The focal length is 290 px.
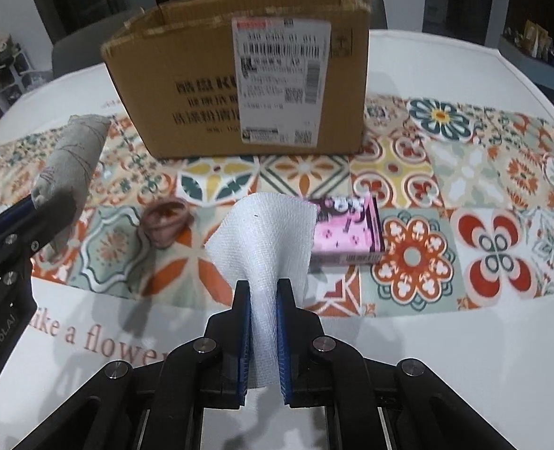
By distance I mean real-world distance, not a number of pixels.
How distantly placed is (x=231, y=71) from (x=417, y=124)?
22.9cm

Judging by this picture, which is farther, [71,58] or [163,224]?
[71,58]

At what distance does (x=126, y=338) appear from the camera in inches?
7.80

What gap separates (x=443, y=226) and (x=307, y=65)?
7.01 inches

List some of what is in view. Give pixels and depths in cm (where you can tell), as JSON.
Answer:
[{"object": "white textured cloth", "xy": [261, 235], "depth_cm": 12.0}, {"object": "open cardboard box", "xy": [239, 76], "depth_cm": 21.3}, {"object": "tiled flower band", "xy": [470, 188]}, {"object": "pink tissue pack", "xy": [346, 230], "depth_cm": 20.5}, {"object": "small brown hair tie", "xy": [166, 221]}]

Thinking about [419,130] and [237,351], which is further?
[419,130]

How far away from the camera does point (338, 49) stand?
0.19 m

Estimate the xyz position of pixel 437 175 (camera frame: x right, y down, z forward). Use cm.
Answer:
(16.4, -4.9, 26.1)

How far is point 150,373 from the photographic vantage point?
0.07m

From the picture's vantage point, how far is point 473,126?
0.30 metres

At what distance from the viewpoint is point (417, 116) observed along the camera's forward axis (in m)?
0.32

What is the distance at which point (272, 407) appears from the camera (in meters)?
0.17

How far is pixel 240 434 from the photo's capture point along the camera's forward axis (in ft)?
0.51

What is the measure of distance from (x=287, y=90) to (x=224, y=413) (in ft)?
0.82

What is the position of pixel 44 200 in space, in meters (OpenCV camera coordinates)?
(-0.120, -0.011, 0.115)

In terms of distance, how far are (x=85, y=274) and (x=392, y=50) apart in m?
0.58

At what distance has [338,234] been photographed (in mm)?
203

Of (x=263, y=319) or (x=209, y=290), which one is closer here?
(x=263, y=319)
